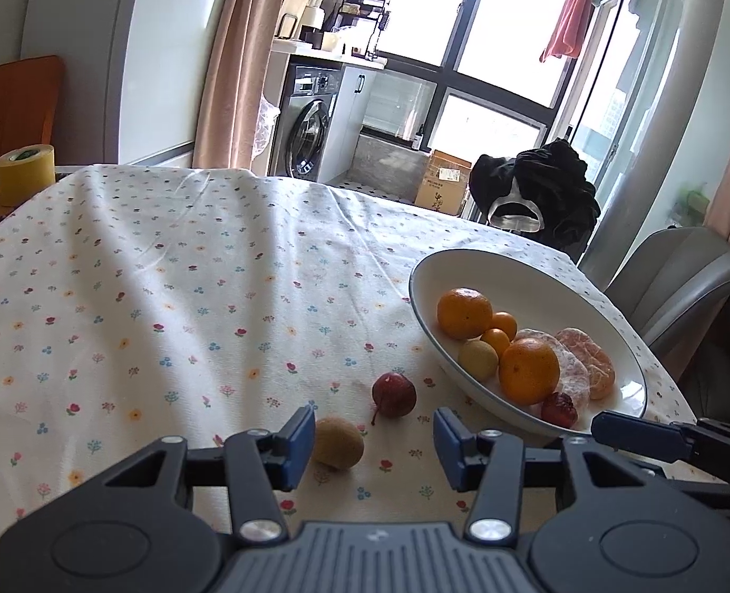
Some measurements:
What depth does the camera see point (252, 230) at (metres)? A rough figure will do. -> 0.3 meters
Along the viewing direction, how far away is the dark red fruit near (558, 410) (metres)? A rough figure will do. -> 0.2 meters
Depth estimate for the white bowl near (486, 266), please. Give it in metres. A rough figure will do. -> 0.3 meters
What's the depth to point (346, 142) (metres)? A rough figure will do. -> 2.5 meters
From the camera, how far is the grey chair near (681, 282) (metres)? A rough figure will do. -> 0.8 meters
